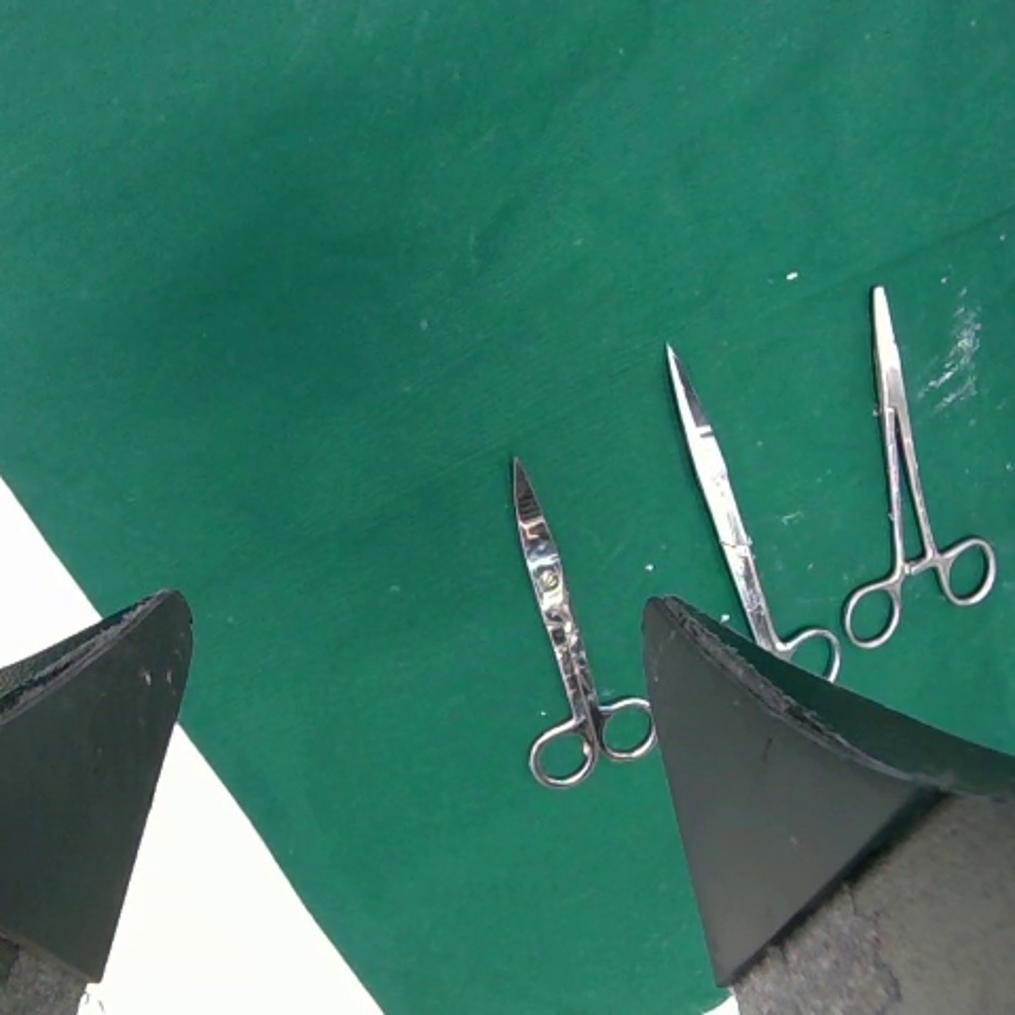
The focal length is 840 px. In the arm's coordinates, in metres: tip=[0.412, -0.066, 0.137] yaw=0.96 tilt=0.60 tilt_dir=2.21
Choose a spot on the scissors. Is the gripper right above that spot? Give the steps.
Scissors: pixel (588, 720)
Where the gripper would land: (358, 456)
Error right in the image ≈ 0.083 m
Error up in the image ≈ -0.106 m
Image right, in the arm's axes = (cos(yaw), sin(yaw)) = (cos(0.96), sin(0.96)) = (0.574, 0.819)
Image up, in the arm's axes = (-sin(yaw), cos(yaw)) = (-0.819, 0.574)
Move = error right × image right + error up × image up = 0.083 × (0.574, 0.819) + (-0.106) × (-0.819, 0.574) = (0.134, 0.007) m
Target = tip + move = (0.412, -0.066) + (0.134, 0.007) = (0.546, -0.059) m
Length of the move = √(0.134² + 0.007²) = 0.134 m
Lined up (within 0.02 m)? 0.134 ≥ 0.02, so no
